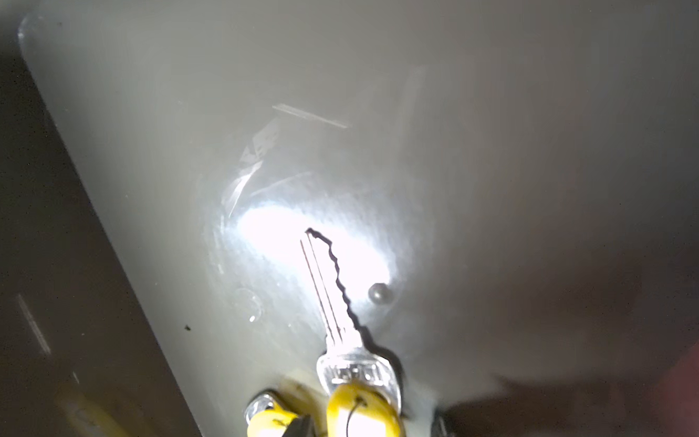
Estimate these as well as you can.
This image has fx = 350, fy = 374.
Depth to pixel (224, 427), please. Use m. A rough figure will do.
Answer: 0.13 metres
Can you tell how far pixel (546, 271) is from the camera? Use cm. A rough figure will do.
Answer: 7 centimetres
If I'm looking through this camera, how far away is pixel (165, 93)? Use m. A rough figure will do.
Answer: 0.10 metres
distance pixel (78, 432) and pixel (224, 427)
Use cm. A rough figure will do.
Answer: 4 centimetres
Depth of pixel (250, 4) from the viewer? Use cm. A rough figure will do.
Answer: 8 centimetres
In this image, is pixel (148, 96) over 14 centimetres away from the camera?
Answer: Nope
